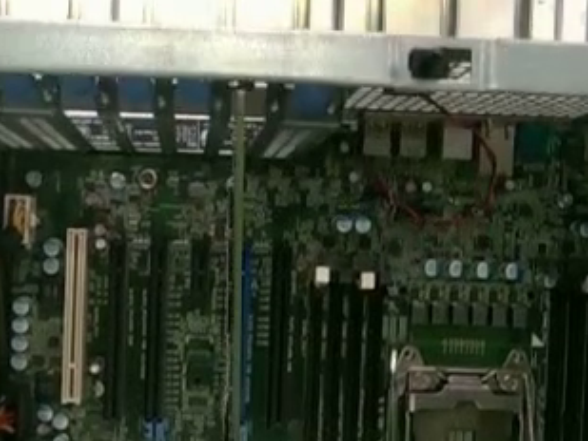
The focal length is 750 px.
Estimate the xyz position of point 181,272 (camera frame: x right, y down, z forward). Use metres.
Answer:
(-0.057, 0.026, 0.373)

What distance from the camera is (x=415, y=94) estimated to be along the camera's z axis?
0.846ft

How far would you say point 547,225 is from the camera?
0.401m

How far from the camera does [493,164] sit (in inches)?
14.51

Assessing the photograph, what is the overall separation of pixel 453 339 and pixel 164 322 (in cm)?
14.7

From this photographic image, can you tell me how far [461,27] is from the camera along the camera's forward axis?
42.1cm

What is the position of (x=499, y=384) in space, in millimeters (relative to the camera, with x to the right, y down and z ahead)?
(103, 84, 389)

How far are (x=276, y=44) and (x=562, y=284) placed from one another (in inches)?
9.17

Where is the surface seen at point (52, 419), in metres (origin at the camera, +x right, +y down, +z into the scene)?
(-0.119, 0.098, 0.354)

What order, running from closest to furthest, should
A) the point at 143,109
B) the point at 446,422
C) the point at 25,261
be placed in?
the point at 143,109
the point at 25,261
the point at 446,422

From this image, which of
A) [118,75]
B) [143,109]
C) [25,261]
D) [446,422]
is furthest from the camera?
[446,422]

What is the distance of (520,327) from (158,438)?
192mm

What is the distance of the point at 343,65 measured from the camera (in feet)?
0.775

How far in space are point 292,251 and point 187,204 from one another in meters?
0.058

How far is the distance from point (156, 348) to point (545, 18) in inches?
10.73

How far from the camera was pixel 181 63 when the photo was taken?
229 mm

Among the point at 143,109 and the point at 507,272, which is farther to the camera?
the point at 507,272

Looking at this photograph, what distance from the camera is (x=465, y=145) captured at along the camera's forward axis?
0.368 m

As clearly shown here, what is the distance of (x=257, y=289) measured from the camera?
0.378 metres

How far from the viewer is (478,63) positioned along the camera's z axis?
0.797 ft

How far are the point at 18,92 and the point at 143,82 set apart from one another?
4.6 cm

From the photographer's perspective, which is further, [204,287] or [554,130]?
[554,130]
